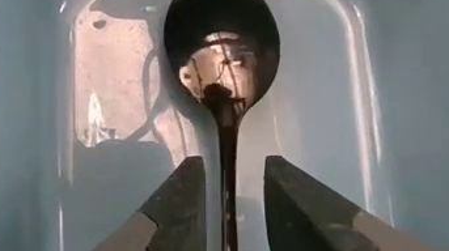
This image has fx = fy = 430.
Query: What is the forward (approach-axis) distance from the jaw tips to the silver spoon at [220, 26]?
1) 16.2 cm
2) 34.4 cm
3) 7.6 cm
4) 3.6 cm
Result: 4
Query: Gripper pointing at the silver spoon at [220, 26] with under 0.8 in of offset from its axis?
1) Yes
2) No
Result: 2
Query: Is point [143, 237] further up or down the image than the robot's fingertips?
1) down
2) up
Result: 1
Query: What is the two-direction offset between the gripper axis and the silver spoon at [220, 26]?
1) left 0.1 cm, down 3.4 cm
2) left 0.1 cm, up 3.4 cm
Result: 2
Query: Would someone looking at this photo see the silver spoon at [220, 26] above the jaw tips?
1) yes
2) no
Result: 1
